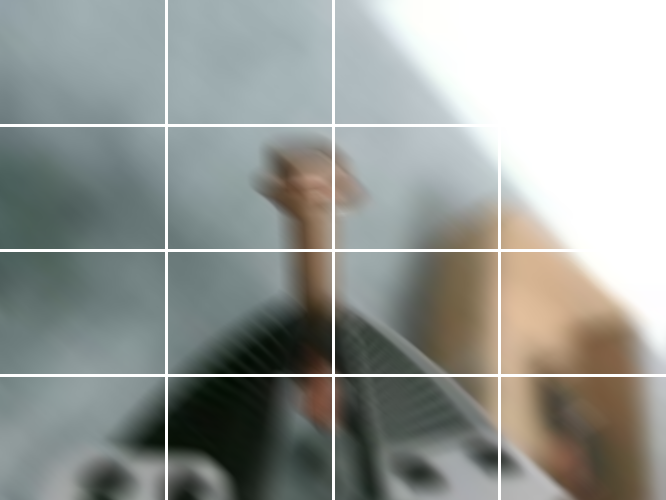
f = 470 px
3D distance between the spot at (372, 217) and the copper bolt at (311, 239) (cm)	20.4
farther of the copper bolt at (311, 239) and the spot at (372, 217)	spot at (372, 217)
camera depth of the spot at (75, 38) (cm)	23.1
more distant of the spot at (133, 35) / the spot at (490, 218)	spot at (490, 218)
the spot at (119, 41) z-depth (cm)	24.4
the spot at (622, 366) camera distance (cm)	33.3
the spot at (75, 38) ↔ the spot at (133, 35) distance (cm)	3.0
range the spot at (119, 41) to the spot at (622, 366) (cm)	37.9
